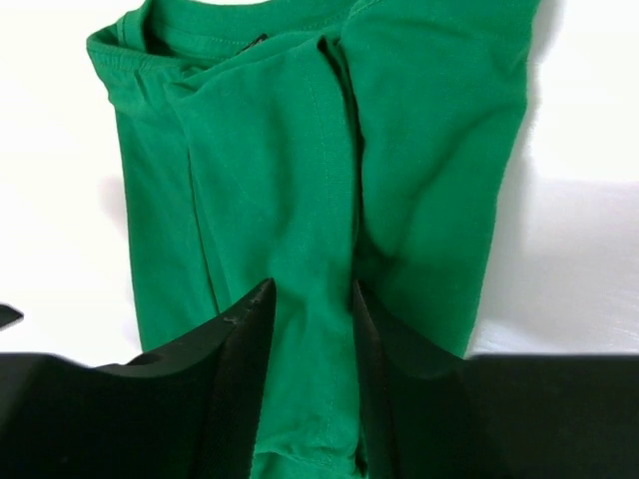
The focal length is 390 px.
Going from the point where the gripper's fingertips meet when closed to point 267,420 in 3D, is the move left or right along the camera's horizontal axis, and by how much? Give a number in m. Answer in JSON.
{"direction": "left", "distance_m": 0.023}

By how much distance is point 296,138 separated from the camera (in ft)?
0.511

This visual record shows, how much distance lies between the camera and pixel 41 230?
31.7 cm

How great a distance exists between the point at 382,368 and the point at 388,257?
8.0cm

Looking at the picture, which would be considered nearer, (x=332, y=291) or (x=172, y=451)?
(x=172, y=451)

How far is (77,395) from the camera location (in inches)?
1.52

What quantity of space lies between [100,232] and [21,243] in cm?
13.6

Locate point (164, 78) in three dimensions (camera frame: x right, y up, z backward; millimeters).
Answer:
(-77, 75, -183)

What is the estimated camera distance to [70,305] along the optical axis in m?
0.316

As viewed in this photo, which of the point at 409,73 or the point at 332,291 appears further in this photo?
the point at 332,291

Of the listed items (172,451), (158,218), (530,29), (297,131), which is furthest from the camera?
(158,218)

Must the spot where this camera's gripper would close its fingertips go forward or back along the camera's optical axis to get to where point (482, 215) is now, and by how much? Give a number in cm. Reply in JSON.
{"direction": "back", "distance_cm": 2.0}

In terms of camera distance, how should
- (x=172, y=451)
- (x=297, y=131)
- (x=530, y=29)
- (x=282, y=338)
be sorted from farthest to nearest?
(x=282, y=338) > (x=297, y=131) > (x=530, y=29) > (x=172, y=451)

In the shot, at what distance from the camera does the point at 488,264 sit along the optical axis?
0.138 metres

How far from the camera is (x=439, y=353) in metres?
0.080

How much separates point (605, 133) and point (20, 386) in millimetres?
141

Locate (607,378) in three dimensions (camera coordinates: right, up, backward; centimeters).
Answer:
(2.3, -1.2, -3.3)

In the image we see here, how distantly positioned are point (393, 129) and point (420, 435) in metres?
0.103

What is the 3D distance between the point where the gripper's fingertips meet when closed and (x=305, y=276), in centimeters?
1.9

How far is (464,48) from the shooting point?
0.119 meters

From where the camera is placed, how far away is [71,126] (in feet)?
0.862

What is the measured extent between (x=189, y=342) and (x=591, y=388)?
7.7cm

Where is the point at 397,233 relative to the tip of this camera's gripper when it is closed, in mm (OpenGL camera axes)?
(31, 20, 7)

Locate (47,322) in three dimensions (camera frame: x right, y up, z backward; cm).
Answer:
(-25.1, -7.7, -34.6)

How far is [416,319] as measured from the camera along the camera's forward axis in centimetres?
14.6

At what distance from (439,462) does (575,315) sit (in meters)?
0.107

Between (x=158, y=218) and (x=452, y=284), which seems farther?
(x=158, y=218)
